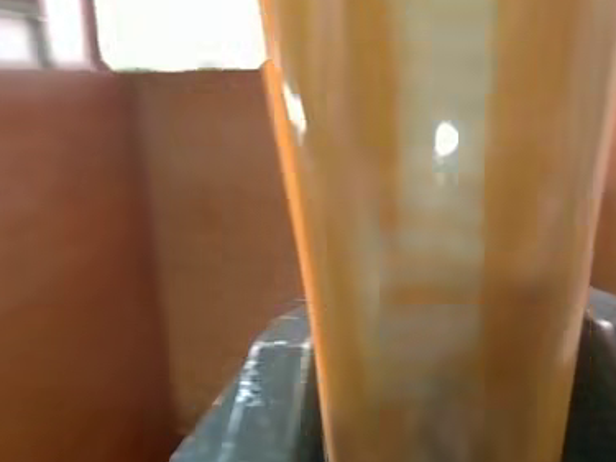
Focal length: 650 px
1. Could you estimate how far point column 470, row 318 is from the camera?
about 2.1 inches
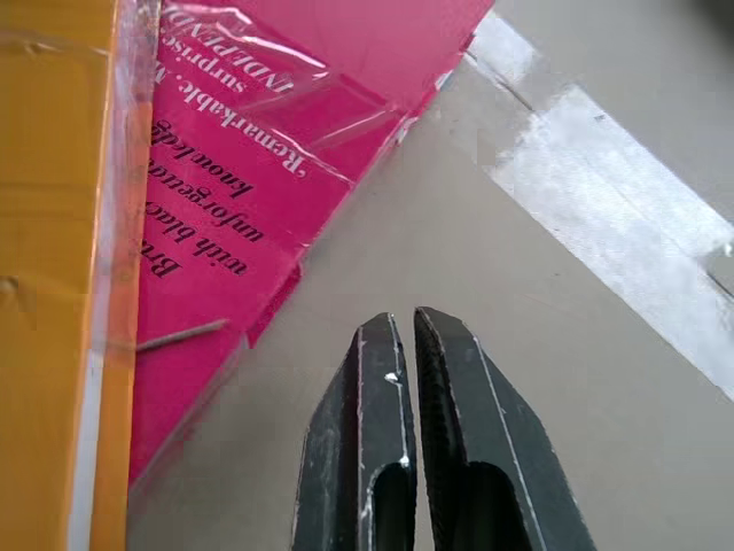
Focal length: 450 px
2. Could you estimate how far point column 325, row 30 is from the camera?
about 5.7 inches
